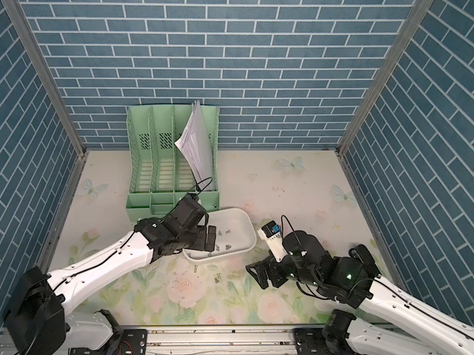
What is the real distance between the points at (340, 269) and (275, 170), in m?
0.662
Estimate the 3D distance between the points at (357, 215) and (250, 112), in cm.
56.8
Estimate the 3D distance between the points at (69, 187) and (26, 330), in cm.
80.6
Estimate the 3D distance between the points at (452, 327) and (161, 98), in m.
0.995
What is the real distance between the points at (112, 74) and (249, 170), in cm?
65.0
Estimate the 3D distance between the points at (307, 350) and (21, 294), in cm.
70.7
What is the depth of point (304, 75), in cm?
99.4
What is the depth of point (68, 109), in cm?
110.4
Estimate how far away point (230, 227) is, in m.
0.973
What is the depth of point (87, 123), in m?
1.155
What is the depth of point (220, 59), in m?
0.945
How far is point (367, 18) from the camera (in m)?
0.848
